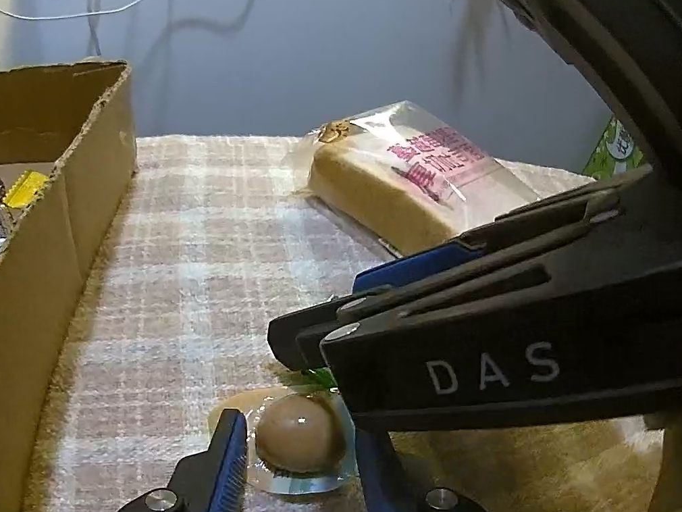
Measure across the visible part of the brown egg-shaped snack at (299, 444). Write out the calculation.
True size ≈ 2.4 cm
Opposite edges: (299, 395), (299, 473)
Size in pixels = 473 − 395 = 78 px
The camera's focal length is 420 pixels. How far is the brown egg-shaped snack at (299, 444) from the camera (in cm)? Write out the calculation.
Distance from the camera = focal length × true size / size in pixels = 420 × 2.4 / 78 = 12.9 cm
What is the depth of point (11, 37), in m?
0.358
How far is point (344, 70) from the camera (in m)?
0.587
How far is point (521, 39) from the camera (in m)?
0.550
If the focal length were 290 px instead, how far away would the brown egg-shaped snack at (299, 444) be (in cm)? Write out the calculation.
Distance from the camera = focal length × true size / size in pixels = 290 × 2.4 / 78 = 8.9 cm
